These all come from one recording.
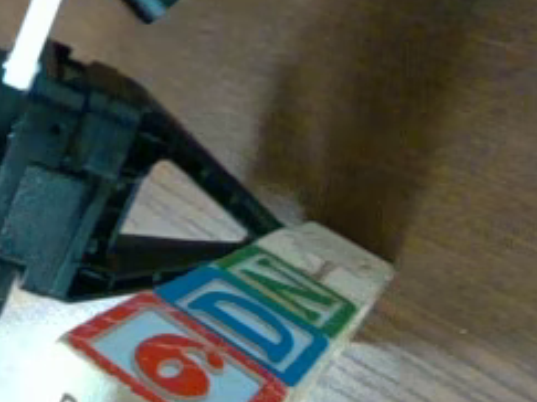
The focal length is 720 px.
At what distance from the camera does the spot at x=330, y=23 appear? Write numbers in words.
Two hundred fifty-five millimetres.

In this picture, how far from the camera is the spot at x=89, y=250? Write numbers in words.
One hundred ninety-seven millimetres.

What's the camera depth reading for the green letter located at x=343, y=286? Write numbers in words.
One hundred ninety-five millimetres.

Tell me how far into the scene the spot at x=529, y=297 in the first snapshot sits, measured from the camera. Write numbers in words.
Two hundred seven millimetres.

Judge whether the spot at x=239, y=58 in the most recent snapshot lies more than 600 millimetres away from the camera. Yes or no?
No.

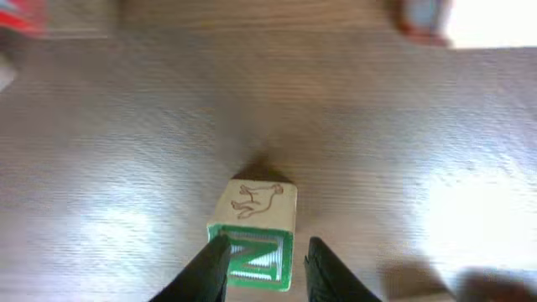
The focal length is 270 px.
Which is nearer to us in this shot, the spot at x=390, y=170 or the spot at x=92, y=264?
The spot at x=390, y=170.

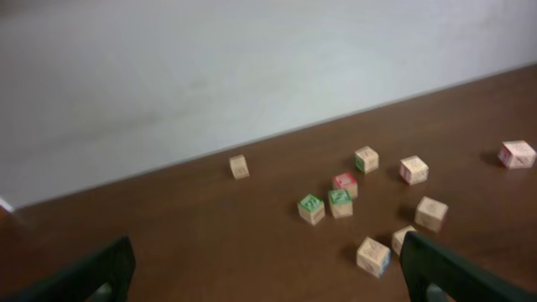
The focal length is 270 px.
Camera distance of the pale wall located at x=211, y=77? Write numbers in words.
Five hundred fifty-two millimetres.

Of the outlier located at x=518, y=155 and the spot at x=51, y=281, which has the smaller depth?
The spot at x=51, y=281.

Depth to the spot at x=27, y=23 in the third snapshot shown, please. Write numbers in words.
Four hundred forty-seven millimetres.

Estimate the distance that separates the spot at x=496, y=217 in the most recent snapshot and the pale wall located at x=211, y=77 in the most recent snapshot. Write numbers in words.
Five hundred thirty-one millimetres.

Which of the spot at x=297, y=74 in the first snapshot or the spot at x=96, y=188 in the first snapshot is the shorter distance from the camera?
The spot at x=96, y=188 in the first snapshot.

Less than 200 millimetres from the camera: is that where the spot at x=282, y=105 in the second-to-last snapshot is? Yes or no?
Yes.

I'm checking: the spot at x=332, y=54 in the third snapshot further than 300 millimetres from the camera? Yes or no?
Yes.

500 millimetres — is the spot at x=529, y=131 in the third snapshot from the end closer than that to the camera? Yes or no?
Yes.

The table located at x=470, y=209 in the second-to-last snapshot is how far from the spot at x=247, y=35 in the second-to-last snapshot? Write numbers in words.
One hundred eleven millimetres.

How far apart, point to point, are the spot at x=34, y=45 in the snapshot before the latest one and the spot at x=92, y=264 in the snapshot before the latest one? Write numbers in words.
One hundred seventeen millimetres.

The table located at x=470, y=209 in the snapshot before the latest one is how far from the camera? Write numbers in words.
One hundred nine millimetres.

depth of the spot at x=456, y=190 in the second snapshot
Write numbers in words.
One hundred seven millimetres.

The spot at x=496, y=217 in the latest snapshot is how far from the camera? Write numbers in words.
Three hundred eighty-one millimetres.

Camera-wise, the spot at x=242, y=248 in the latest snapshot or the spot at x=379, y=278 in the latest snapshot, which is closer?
The spot at x=379, y=278 in the latest snapshot.

